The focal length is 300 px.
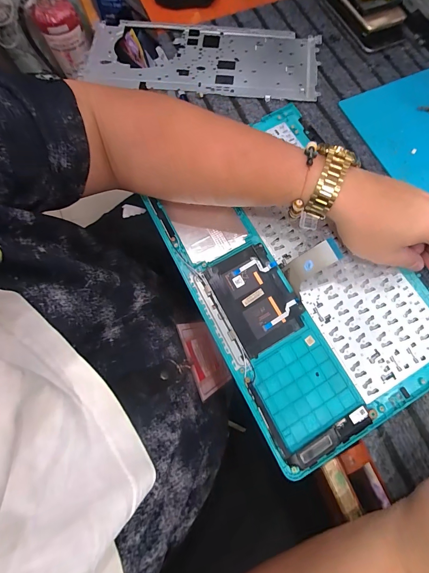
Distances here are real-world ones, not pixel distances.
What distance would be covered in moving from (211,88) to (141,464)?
0.438m

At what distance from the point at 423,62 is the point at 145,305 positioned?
53.3cm

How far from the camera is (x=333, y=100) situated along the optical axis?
0.380 m

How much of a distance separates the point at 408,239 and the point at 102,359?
0.298 m

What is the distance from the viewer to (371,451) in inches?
11.68

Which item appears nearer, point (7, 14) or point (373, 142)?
point (373, 142)

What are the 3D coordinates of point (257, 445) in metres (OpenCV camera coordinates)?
(0.071, 0.228, 0.482)

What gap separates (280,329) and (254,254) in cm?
8.7

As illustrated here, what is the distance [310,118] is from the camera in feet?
1.237

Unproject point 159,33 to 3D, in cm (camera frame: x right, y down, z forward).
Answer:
(-8.2, -39.9, 44.1)

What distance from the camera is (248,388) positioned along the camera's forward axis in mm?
309

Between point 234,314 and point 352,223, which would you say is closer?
point 352,223

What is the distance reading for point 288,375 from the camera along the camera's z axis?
0.310 m

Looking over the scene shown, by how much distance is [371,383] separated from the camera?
0.293m

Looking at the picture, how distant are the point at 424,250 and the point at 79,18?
1455 mm

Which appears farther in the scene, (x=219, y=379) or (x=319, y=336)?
(x=219, y=379)

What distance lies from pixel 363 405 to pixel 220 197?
0.794 ft

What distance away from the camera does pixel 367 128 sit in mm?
361

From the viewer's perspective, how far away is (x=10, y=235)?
0.819 feet

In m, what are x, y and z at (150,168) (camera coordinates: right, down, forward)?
(-0.057, -0.114, 0.283)

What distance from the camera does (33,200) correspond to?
10.36 inches

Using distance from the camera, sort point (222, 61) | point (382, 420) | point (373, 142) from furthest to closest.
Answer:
point (222, 61) > point (373, 142) > point (382, 420)

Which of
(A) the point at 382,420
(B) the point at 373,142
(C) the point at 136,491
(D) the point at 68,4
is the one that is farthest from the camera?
(D) the point at 68,4
